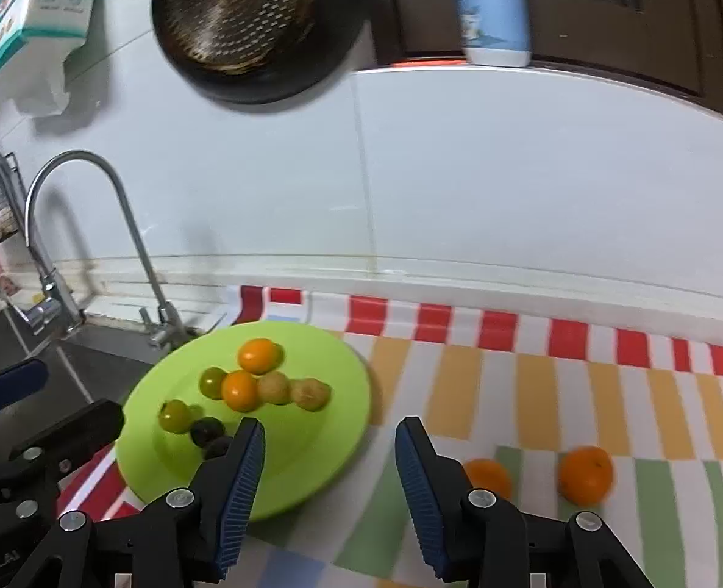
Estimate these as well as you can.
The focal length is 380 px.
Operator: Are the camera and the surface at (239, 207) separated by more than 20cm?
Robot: yes
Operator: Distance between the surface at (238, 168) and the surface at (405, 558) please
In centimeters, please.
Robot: ~37.9cm
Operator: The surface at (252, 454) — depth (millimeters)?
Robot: ~93mm
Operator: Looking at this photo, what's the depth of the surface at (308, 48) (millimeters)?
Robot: ~256mm
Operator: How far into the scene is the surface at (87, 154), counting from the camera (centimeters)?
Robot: ~25.3cm
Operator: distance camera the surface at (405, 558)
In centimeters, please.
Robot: ~18.2cm
